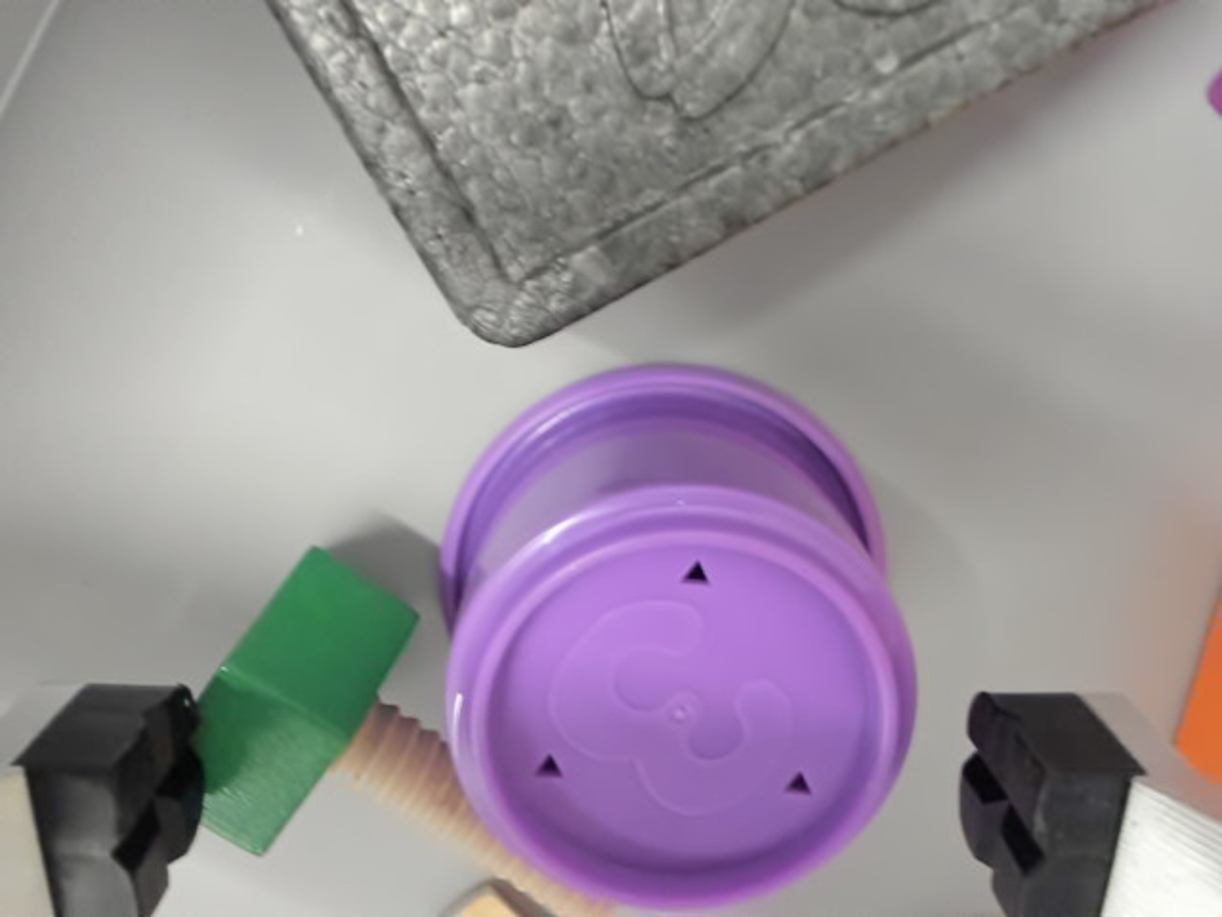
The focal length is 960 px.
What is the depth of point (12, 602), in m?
0.126
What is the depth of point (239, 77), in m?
0.106
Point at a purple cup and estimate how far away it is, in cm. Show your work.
Position in the image: (680, 696)
Edges: (454, 645), (903, 628)
Size in pixels = sqrt((903 - 454)**2 + (645 - 628)**2) = 449 px
Real size ~ 4.5 cm
Depth = focal length * real size / size in pixels = 960 * 4.5 / 449 = 9.6 cm
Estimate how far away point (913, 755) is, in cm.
14.3
